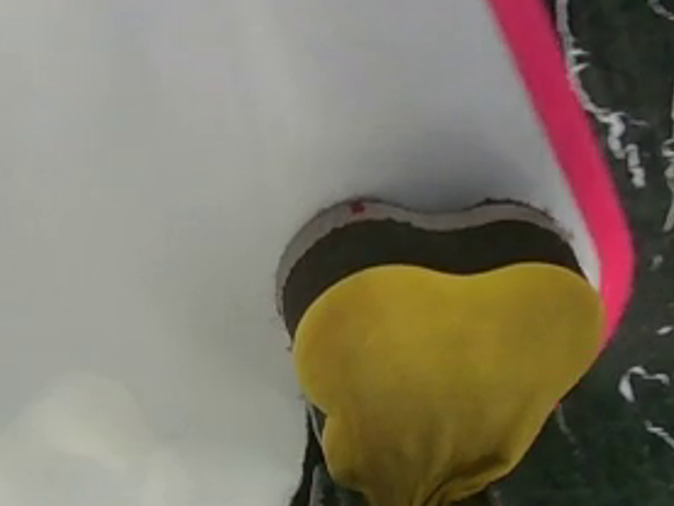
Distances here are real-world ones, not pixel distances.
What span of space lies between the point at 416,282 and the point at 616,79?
6.2 cm

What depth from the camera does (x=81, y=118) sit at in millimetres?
161

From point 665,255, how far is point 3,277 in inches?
4.45

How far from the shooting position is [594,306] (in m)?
0.120

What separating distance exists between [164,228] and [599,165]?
0.241 feet

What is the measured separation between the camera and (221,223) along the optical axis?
0.166 m

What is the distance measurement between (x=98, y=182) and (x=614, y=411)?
0.322 ft

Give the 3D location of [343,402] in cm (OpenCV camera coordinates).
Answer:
(0.1, 1.9, 12.1)

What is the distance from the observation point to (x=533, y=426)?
123mm

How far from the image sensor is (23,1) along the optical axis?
157mm

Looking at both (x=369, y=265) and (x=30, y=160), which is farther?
(x=30, y=160)

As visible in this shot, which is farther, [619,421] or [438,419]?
[619,421]

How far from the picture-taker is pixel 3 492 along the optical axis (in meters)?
0.178

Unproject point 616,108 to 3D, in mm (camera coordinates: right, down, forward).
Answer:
(46, -23, 157)

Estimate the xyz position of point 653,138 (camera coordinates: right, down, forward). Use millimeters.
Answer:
(53, -19, 158)

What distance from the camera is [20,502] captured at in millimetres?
179

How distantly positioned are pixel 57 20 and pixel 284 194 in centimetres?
4.3

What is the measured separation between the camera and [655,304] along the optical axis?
0.540ft

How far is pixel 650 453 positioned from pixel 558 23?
79 mm

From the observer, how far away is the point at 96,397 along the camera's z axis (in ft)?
0.568

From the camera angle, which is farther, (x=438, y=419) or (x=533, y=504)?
(x=533, y=504)
